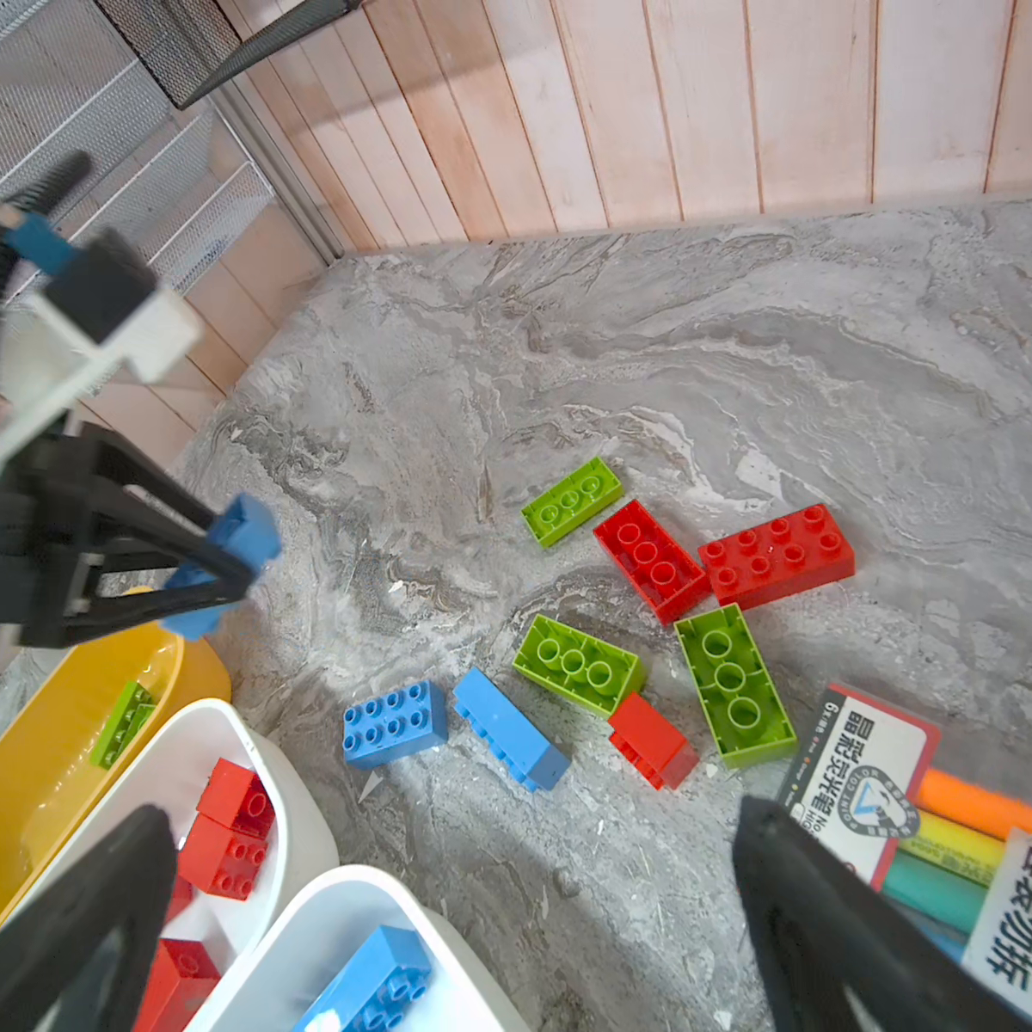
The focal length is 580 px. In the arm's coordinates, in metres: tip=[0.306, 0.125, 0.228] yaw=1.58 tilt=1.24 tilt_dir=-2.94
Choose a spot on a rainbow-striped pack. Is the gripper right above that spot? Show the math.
Rainbow-striped pack: at (1002, 875)
Where the gripper would land: (696, 959)
Gap right in the picture ≈ 0.109 m
Gap up in the picture ≈ 0.015 m
Picture right, in the arm's axes = (cos(yaw), sin(yaw)) = (cos(1.58), sin(1.58)) = (-0.009, 1.000)
Picture up, in the arm's axes = (-sin(yaw), cos(yaw)) = (-1.000, -0.009)
Move = gap right × picture right + gap up × picture up = 0.109 × (-0.009, 1.000) + 0.015 × (-1.000, -0.009) = (-0.016, 0.109) m
Goal = tip + move = (0.306, 0.125) + (-0.016, 0.109) = (0.290, 0.234) m
Length of the move = √((-0.016)² + 0.109²) = 0.110 m
Lined up (within 0.02 m)? 0.110 ≥ 0.02, so no
